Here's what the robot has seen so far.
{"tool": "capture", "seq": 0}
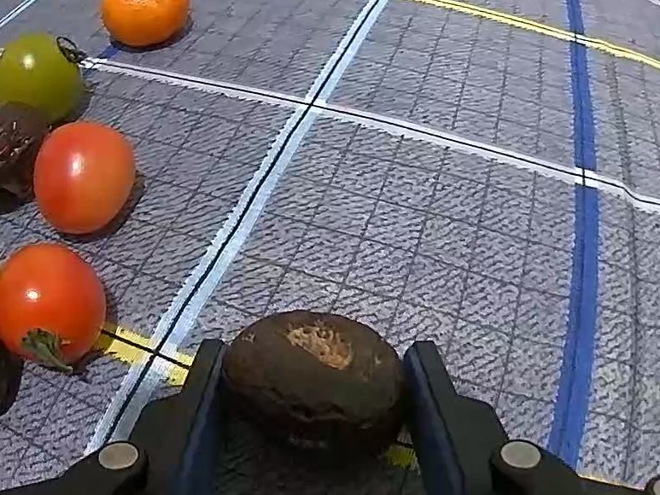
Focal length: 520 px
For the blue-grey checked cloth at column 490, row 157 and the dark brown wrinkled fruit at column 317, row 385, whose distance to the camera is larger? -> The blue-grey checked cloth.
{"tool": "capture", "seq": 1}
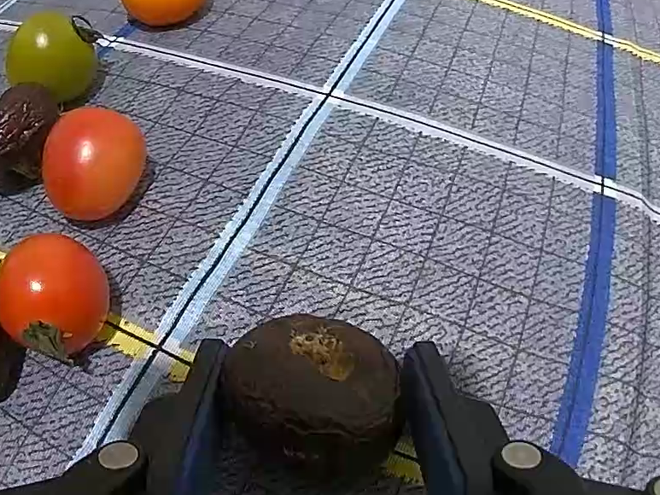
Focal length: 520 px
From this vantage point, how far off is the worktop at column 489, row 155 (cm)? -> 16.9 cm.
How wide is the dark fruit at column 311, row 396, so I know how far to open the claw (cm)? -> 3.9 cm.
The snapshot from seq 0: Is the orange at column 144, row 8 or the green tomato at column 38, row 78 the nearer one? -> The green tomato.
